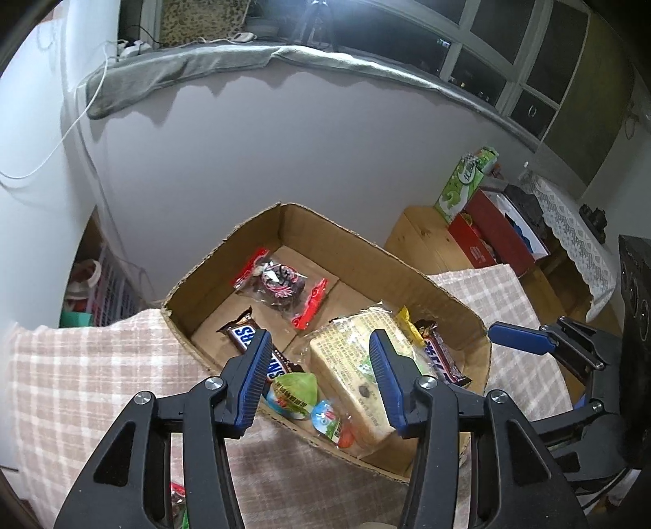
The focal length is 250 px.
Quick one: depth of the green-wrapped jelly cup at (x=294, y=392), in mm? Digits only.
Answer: 173
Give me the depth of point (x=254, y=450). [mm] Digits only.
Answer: 165
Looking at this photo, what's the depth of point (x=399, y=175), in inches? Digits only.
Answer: 27.7
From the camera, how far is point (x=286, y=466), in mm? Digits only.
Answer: 161
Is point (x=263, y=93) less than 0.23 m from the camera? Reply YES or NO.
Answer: NO.
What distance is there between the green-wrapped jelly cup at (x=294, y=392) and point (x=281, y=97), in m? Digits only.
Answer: 0.525
